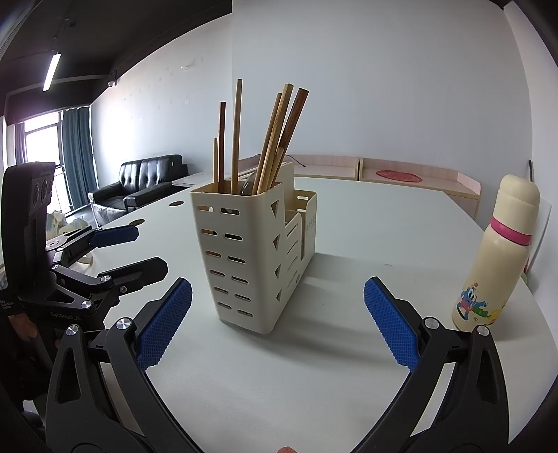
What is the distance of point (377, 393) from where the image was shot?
0.15 m

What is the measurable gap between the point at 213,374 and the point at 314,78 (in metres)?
1.82

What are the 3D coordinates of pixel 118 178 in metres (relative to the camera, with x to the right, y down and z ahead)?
(-2.778, -0.740, 2.967)

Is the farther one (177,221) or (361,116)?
(361,116)

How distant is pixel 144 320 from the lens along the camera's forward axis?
6.8 cm

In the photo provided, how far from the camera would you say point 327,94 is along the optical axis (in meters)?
1.44

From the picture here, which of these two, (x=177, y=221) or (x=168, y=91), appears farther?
(x=168, y=91)

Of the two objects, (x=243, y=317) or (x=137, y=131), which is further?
(x=137, y=131)

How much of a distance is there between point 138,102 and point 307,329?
3752 mm

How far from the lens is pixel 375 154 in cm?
149.7

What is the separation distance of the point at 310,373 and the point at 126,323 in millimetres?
193

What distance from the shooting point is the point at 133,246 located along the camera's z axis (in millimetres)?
475

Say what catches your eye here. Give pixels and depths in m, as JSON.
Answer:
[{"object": "black sofa", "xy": [140, 185], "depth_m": 2.643}]

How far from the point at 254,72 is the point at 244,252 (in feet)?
6.27

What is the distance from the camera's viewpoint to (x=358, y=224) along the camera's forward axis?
0.53 meters

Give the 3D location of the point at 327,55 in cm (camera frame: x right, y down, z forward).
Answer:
(39.7, -131.7, 130.8)

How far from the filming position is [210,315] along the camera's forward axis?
0.27 m

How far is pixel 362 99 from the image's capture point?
1.37 metres
